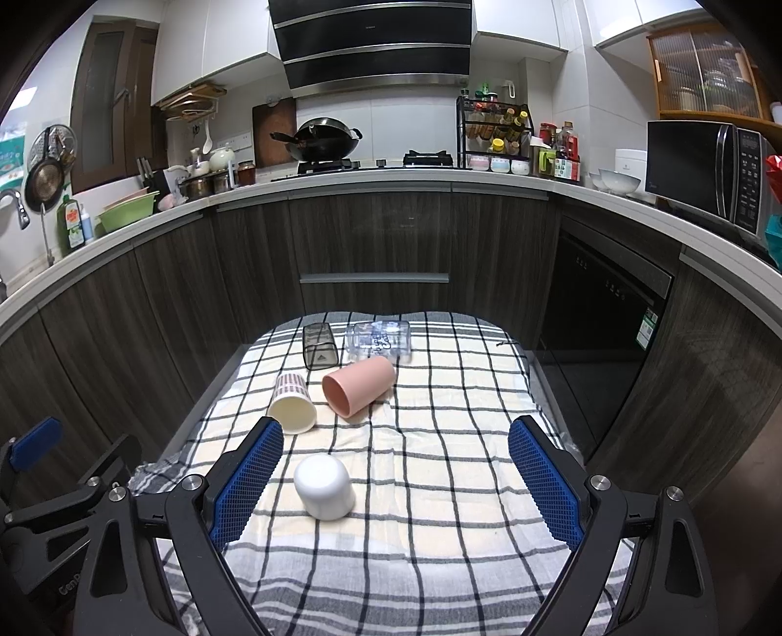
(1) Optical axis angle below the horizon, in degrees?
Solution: 28
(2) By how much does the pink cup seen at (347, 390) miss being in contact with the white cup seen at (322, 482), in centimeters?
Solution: 11.5
